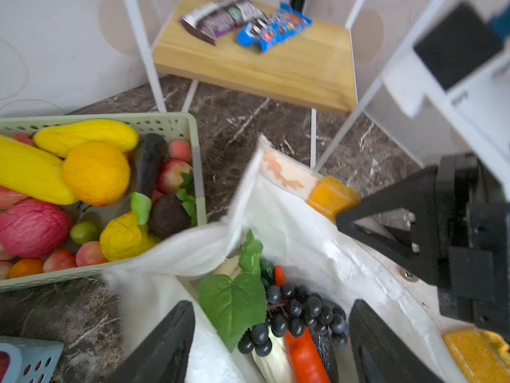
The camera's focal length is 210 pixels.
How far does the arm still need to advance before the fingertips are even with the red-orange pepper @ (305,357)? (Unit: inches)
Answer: I'd say 3.0 inches.
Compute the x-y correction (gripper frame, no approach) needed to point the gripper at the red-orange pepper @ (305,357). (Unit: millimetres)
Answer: Move 42 millimetres right and 179 millimetres down.
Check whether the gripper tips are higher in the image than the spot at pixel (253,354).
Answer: Yes.
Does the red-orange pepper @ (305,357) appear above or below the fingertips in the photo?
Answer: The red-orange pepper @ (305,357) appears below the fingertips in the photo.
